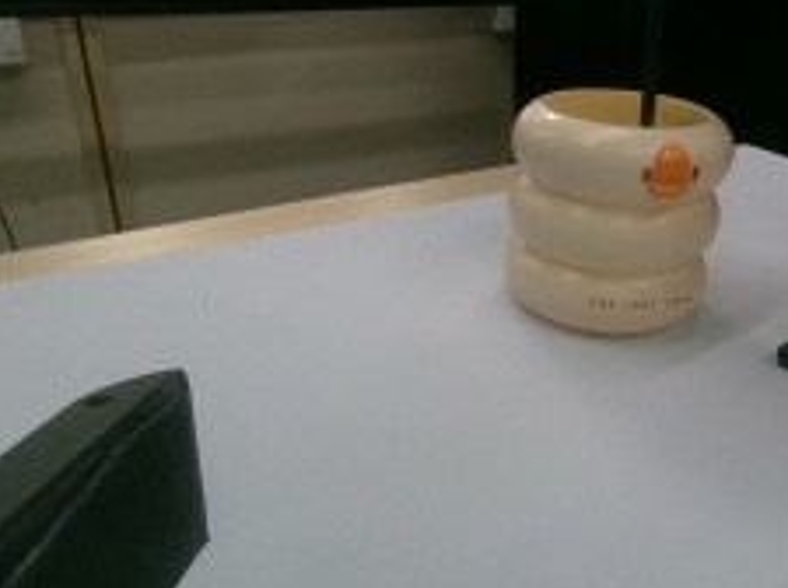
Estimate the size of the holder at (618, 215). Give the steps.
Physical size ≈ 9.8 cm
Edge pixels: (509, 206), (718, 217)
Apparent size = √((718 − 509)² + (217 − 206)²) = 209 px
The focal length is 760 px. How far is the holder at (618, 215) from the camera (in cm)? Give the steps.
Depth = focal length × physical size / apparent size = 760 × 9.8 / 209 = 35.6 cm
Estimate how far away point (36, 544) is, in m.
0.062
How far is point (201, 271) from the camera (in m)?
0.406
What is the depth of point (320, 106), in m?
1.635
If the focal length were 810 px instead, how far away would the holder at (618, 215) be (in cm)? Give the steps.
Depth = focal length × physical size / apparent size = 810 × 9.8 / 209 = 38.0 cm
